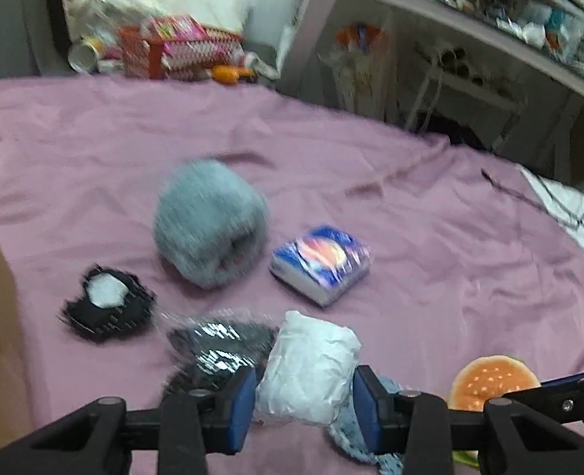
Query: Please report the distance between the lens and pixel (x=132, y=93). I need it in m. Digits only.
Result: 0.510
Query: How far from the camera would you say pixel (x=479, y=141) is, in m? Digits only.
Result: 1.090
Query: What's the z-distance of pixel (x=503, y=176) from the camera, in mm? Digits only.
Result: 601
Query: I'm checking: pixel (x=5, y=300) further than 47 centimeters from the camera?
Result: nope
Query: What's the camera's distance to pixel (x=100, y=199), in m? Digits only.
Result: 0.341
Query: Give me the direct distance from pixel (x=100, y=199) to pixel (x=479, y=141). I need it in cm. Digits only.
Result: 105.9
